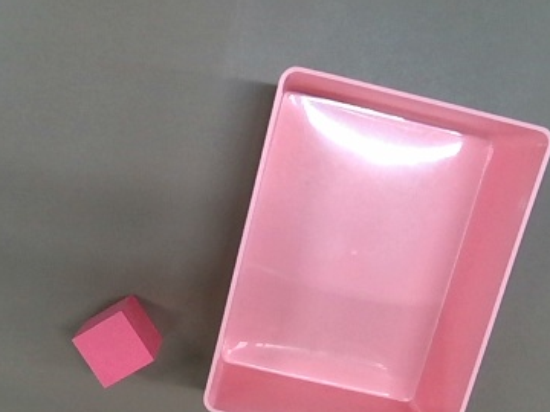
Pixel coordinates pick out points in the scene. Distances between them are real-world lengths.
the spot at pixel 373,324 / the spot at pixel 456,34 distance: 30.5 centimetres
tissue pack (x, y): Tissue pack not found
